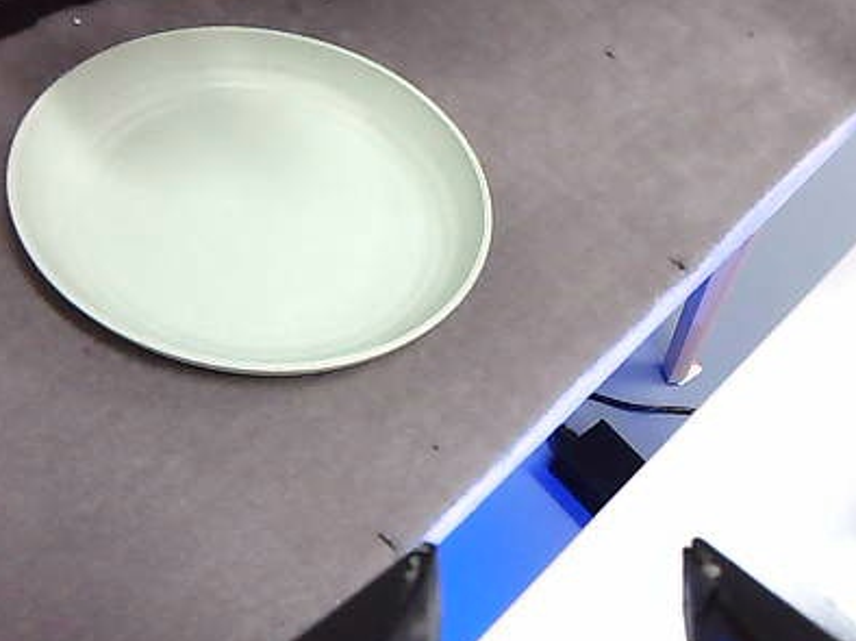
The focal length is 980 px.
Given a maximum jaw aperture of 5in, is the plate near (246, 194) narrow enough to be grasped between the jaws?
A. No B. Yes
A
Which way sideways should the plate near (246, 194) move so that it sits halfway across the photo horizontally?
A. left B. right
B
